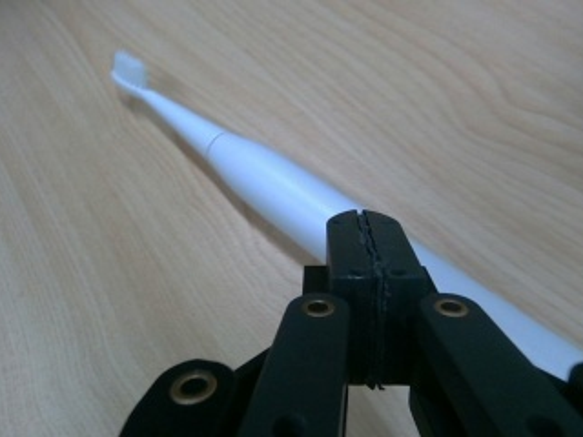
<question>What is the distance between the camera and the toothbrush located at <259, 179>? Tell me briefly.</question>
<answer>The camera is 15.9 centimeters from the toothbrush located at <259, 179>.</answer>
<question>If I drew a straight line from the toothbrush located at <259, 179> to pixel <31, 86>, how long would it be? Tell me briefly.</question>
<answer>Roughly 15.9 centimeters in a straight line.</answer>
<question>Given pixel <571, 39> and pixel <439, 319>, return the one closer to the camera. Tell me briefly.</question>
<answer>Pixel <439, 319>, it seems.</answer>
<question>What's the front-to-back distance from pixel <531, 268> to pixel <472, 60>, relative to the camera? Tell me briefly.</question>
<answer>Estimated 5.1 centimeters.</answer>
